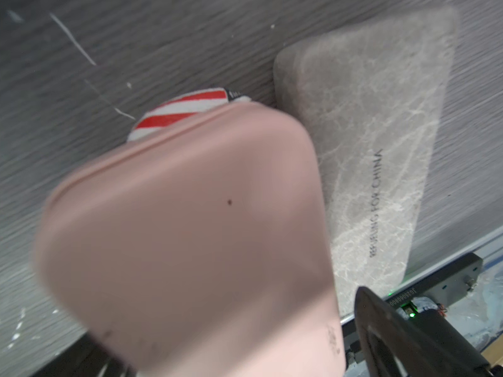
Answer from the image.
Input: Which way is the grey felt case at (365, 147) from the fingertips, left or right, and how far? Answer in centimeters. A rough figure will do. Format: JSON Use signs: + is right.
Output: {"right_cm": 5}
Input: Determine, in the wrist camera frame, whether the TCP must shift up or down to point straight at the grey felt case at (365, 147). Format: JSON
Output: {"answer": "up"}
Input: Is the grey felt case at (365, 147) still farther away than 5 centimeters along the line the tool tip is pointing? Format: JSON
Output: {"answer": false}
